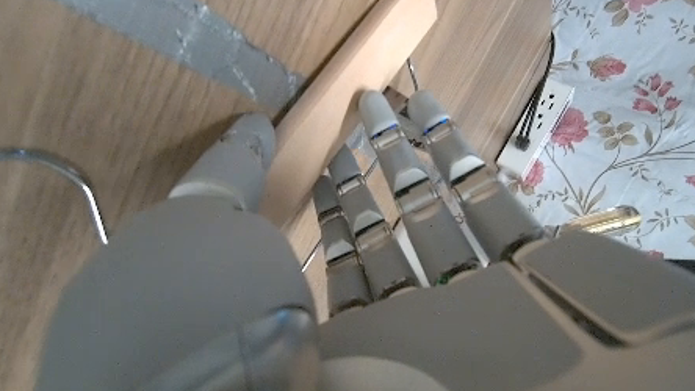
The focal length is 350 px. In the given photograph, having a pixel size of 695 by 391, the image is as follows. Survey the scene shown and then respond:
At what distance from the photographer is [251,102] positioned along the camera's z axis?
153 millimetres

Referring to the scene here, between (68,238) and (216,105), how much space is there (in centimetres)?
6.8

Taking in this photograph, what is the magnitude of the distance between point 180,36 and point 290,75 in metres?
0.05

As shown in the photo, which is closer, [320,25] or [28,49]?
[28,49]

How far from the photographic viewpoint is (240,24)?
0.13 metres

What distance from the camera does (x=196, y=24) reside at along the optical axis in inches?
4.78

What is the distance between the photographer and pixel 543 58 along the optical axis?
49.3 cm

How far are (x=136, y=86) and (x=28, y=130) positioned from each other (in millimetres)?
31

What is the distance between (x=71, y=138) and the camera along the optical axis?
0.359ft

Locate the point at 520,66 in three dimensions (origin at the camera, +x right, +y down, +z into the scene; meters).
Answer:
(0.214, -0.146, 0.429)

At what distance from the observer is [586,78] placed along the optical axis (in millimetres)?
565

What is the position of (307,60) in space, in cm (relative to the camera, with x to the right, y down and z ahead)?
(-1.9, -5.9, 16.5)

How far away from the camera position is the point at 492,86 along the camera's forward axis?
0.38 metres

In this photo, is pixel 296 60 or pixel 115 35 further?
pixel 296 60

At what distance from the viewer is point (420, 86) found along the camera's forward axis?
260mm

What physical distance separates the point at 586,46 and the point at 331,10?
57.7 centimetres

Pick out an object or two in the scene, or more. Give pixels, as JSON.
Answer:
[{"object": "wooden strip", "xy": [356, 55]}]

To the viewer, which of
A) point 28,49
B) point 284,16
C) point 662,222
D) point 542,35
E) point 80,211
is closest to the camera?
point 28,49
